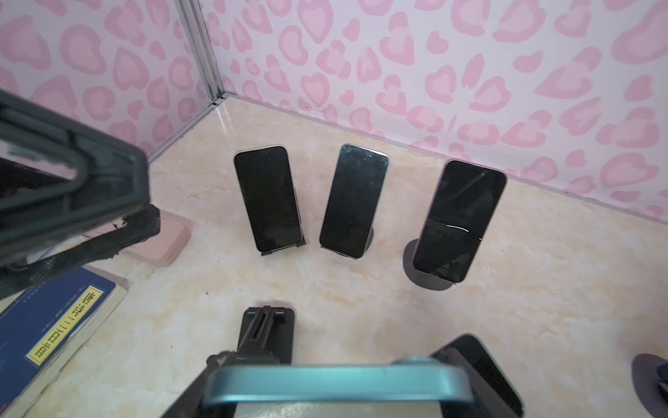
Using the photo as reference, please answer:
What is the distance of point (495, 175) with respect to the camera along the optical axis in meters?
0.307

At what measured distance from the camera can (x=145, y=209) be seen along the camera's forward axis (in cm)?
15.4

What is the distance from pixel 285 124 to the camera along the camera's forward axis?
62.4 cm

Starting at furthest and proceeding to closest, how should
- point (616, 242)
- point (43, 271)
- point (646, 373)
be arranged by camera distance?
point (616, 242), point (646, 373), point (43, 271)

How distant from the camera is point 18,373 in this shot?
1.018 feet

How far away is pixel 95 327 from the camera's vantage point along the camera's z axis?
13.86 inches

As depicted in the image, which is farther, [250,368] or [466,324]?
[466,324]

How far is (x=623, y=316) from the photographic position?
37.8 centimetres

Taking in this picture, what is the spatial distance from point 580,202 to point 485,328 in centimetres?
33.5

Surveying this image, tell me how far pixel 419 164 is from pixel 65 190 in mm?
554

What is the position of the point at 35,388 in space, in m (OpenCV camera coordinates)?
(-0.346, 0.194, 0.305)

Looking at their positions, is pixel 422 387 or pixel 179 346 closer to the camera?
pixel 422 387

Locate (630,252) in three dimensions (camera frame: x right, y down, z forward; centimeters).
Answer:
(49.3, 6.7, 44.2)

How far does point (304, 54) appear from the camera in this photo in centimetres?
57.2

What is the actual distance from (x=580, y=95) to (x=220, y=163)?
645 mm

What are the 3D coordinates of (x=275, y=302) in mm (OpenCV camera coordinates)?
(-84, 126, 382)

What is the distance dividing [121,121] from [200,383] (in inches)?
25.81

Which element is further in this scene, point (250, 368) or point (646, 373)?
point (646, 373)

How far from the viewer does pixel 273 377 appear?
0.063 meters

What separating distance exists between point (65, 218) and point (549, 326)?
19.59 inches

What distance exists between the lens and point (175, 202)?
48.5 cm

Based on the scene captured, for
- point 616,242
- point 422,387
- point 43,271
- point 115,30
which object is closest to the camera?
point 422,387

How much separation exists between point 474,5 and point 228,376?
0.536 m
